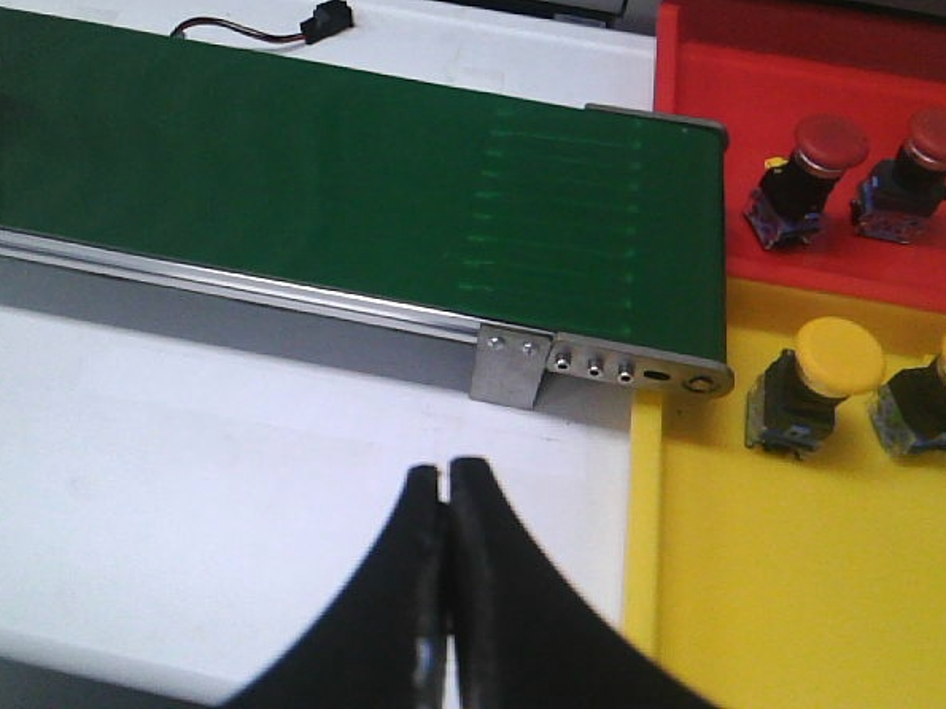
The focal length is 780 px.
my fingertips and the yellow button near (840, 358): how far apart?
Looks like 275 mm.
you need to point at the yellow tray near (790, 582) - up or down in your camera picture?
Down, in the camera frame.
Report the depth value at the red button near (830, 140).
That's 409 mm.
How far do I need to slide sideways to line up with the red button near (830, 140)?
Estimate: 196 mm right.
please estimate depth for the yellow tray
Around 355 mm.
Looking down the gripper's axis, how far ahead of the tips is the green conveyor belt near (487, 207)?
282 mm forward.
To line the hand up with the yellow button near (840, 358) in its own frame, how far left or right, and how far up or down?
Shift 165 mm right and 66 mm down.
